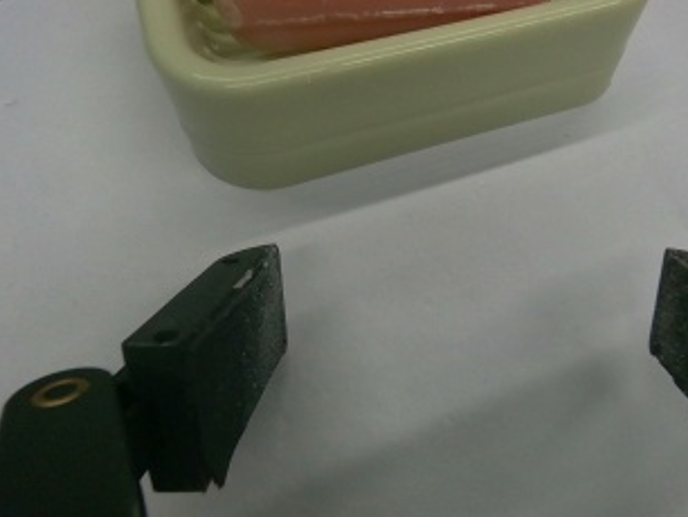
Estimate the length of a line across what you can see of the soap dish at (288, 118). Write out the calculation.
Actual size ≈ 11.1 cm
Opposite edges: (165, 83), (608, 83)
Size in pixels = 608 − 165 = 443 px
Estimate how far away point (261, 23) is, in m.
0.103
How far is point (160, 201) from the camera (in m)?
0.118
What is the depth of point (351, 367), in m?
0.105
